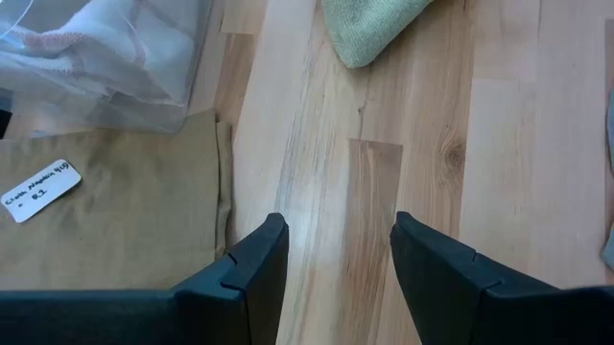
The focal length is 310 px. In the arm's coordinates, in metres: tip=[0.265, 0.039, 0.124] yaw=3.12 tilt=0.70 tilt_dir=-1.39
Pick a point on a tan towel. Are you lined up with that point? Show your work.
Tan towel: pixel (114, 225)
Spot straight below the gripper: (353, 257)
Offset right in the picture ≈ -0.166 m
Offset up in the picture ≈ 0.021 m
Picture right, in the arm's axes = (cos(yaw), sin(yaw)) = (cos(3.12), sin(3.12)) = (-1.000, 0.022)
Picture up, in the arm's axes = (-sin(yaw), cos(yaw)) = (-0.022, -1.000)
Move = offset right × picture right + offset up × picture up = -0.166 × (-1.000, 0.022) + 0.021 × (-0.022, -1.000) = (0.166, -0.025) m
New position = tip + move = (0.265, 0.039) + (0.166, -0.025) = (0.431, 0.014) m
Length of the move = √(0.166² + (-0.025)²) = 0.168 m
Lined up (within 0.02 m)? 0.168 ≥ 0.02, so no
